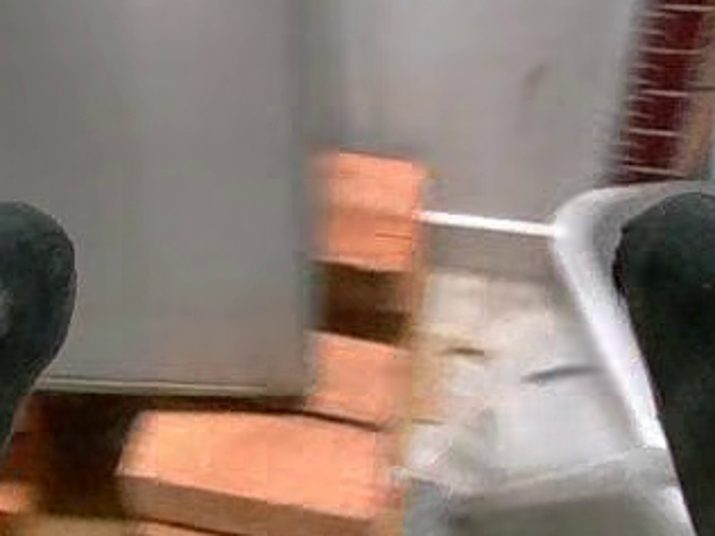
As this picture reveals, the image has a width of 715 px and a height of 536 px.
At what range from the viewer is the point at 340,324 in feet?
3.14

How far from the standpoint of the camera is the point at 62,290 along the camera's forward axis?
0.10 metres

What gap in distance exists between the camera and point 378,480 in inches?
29.51

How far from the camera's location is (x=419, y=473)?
3.148ft

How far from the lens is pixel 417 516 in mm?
927

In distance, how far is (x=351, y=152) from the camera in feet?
3.62

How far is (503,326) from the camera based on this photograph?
111.0cm

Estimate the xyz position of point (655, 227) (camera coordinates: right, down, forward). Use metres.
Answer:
(0.031, -0.004, 0.099)

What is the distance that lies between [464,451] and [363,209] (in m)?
0.28

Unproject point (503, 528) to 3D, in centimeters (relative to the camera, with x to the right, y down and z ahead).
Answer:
(14.0, 25.5, 92.3)

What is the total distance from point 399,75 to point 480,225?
220 mm

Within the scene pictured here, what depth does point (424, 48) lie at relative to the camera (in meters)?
0.99

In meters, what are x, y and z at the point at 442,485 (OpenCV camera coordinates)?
(0.083, 0.222, 0.953)

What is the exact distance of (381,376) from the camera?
32.09 inches

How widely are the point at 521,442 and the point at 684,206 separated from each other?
3.031 feet
